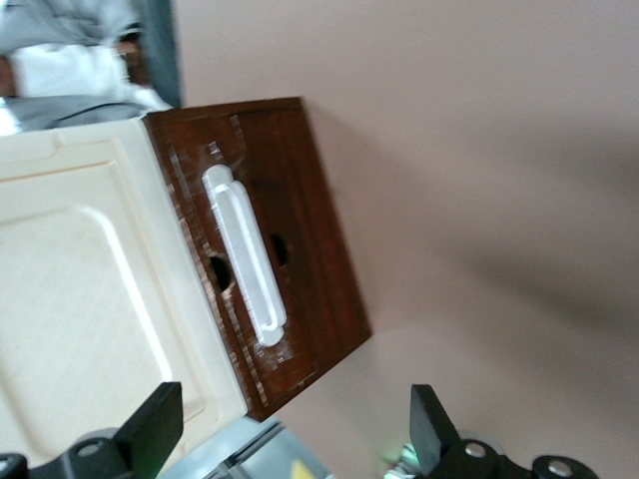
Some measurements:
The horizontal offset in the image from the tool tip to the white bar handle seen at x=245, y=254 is 7.2 cm to the left.
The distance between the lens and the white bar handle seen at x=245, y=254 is 42.8 cm.
